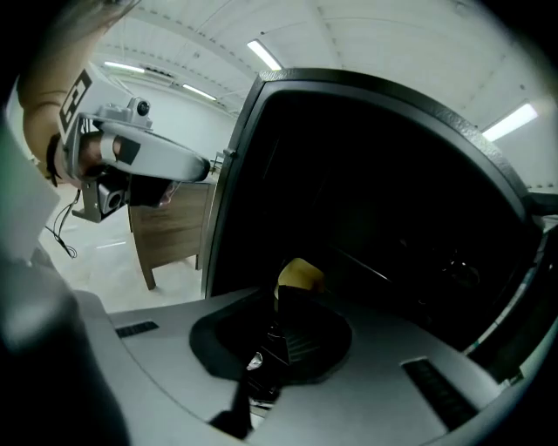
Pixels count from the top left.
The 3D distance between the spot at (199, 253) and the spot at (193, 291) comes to 30.3 cm.
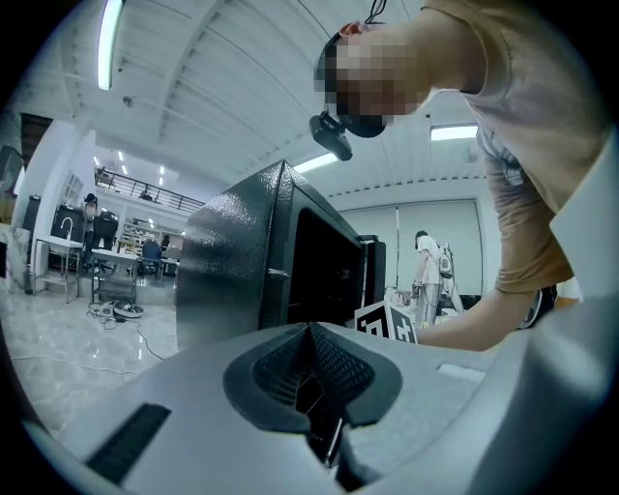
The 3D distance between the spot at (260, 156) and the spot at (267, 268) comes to 317.3 cm.
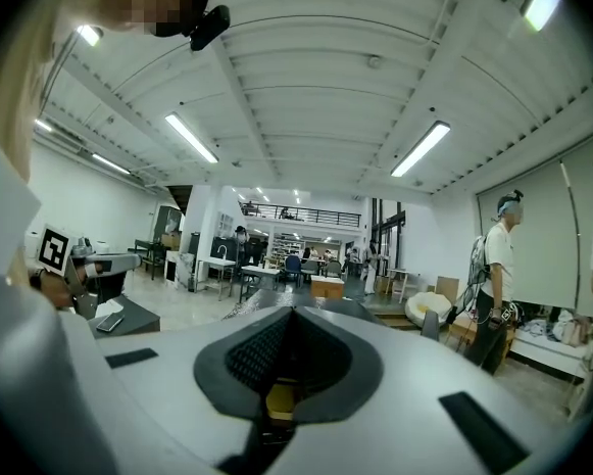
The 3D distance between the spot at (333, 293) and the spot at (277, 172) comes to 287.6 cm.
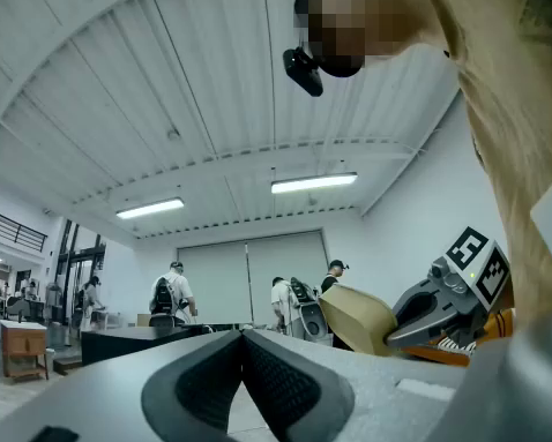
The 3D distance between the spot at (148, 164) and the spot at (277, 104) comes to 183.7 cm.
